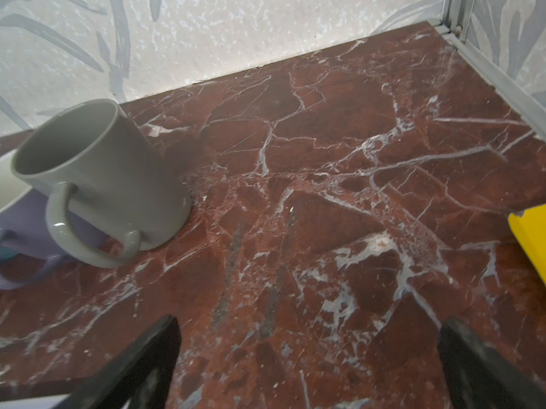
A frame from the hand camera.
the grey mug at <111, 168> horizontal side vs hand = left
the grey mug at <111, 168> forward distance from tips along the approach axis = 12 cm
